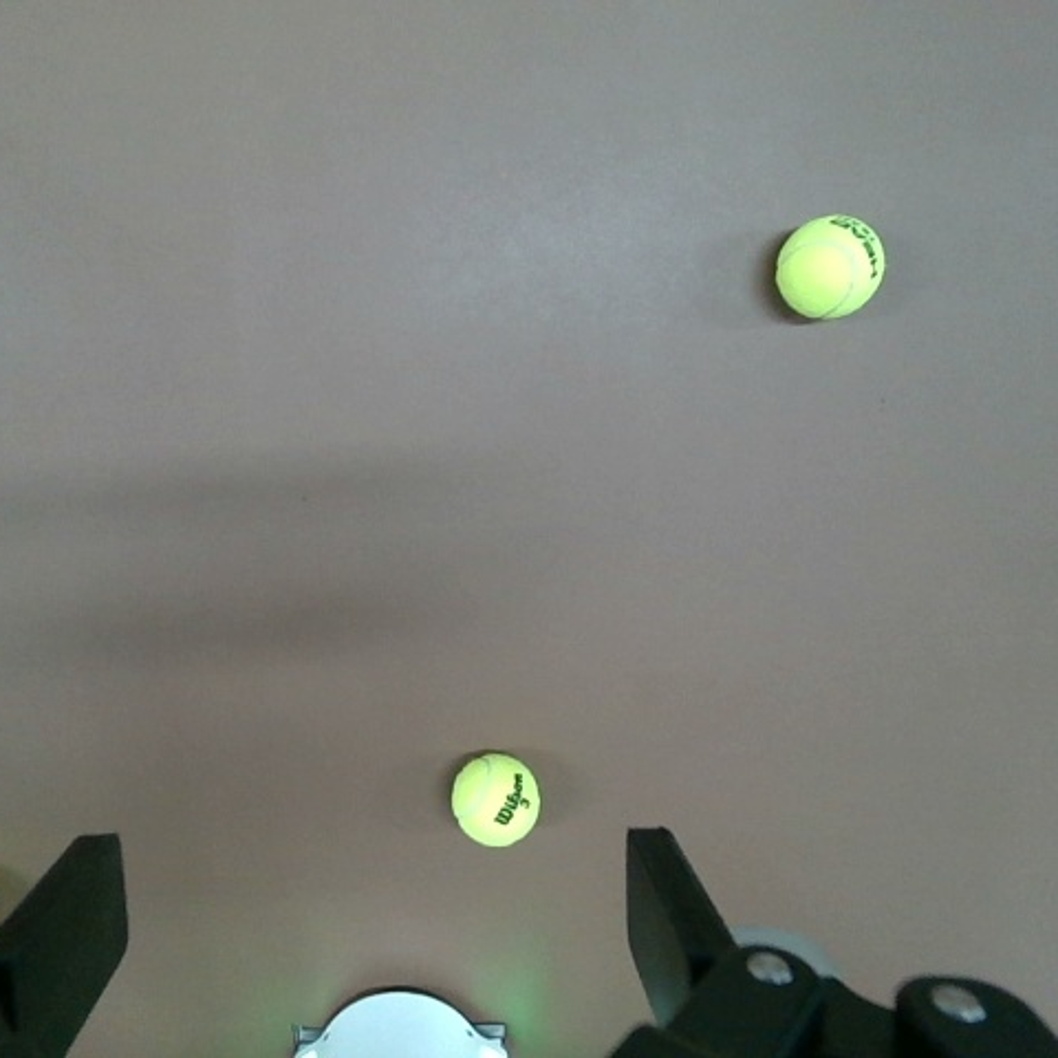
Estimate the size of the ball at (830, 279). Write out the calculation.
True span ≈ 6.5 cm
Opposite edges: (830, 217), (830, 318)
Apparent span = 318 - 217 = 101 px
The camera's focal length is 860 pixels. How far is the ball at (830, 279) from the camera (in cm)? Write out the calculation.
Depth = focal length · true span / apparent span = 860 · 6.5 / 101 = 55.3 cm
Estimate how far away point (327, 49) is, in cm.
57.7
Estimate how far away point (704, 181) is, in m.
0.59
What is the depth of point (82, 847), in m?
0.16
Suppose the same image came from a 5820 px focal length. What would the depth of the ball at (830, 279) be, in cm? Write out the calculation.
Depth = focal length · true span / apparent span = 5820 · 6.5 / 101 = 374.6 cm
